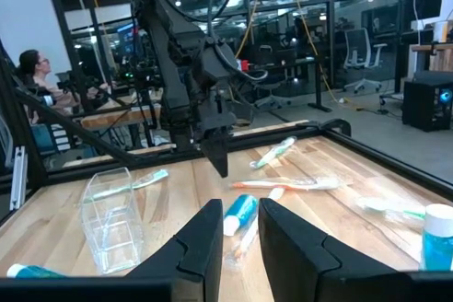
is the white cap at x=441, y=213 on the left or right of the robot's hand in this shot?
Right
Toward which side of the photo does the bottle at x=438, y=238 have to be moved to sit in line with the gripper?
Left
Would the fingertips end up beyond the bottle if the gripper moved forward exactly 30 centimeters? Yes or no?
Yes
